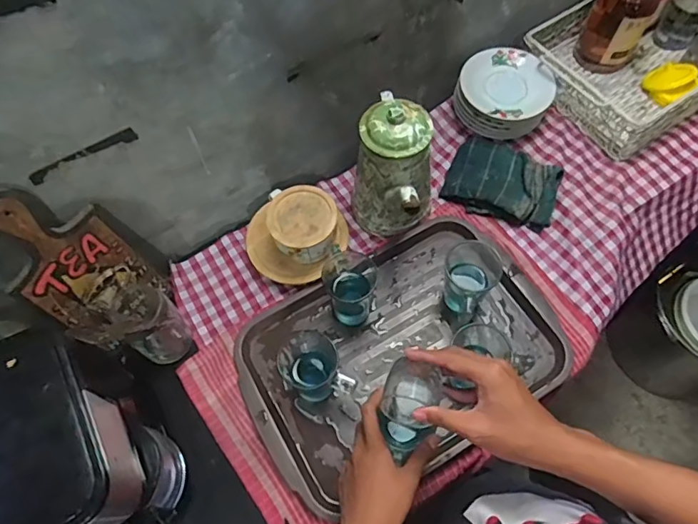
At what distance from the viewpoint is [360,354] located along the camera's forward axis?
0.743 metres

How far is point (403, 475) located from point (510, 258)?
0.381 m

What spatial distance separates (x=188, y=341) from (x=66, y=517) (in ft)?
1.109

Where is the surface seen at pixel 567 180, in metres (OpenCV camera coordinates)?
(0.351, -0.131, 0.824)

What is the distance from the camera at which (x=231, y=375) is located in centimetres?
74.1

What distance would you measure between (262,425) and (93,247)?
1.056 ft

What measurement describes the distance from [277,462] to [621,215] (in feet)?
2.043

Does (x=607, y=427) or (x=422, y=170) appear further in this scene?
(x=607, y=427)

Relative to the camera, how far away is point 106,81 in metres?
0.542

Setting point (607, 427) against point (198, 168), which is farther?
point (607, 427)

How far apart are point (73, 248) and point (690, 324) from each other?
1290mm

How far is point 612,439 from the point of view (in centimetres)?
139.4

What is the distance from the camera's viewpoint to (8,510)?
1.438 feet

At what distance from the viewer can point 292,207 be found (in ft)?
2.402

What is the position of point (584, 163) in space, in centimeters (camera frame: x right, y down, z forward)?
(38.2, -16.0, 83.4)

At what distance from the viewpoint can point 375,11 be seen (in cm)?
66.8

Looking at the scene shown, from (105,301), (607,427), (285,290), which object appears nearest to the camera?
(105,301)

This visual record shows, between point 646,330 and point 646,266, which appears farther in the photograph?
point 646,330

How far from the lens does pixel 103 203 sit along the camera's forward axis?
0.665 m

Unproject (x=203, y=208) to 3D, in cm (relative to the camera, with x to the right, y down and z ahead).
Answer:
(-22.6, -8.3, 79.8)

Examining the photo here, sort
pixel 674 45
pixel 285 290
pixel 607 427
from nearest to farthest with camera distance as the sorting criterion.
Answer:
pixel 285 290 < pixel 674 45 < pixel 607 427

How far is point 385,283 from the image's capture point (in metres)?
0.788

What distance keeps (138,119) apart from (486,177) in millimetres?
522
